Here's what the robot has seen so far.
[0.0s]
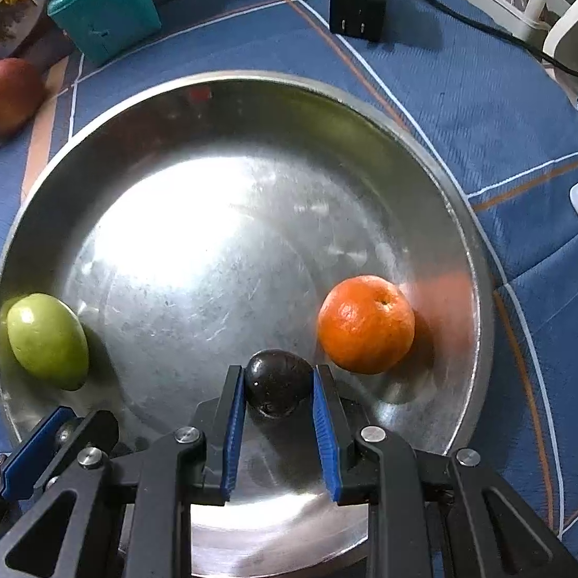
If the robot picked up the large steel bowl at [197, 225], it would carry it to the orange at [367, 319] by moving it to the right in the frame.
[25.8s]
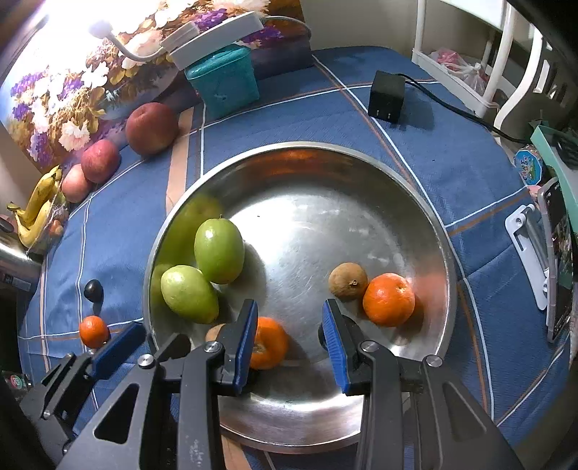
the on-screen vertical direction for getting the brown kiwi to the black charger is up
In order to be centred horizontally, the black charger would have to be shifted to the left.
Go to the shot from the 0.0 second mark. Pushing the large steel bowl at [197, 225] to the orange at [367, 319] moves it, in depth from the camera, closer
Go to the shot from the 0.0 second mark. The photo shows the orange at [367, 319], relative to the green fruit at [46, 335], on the right.
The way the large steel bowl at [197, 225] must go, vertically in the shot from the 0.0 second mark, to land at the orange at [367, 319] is down.
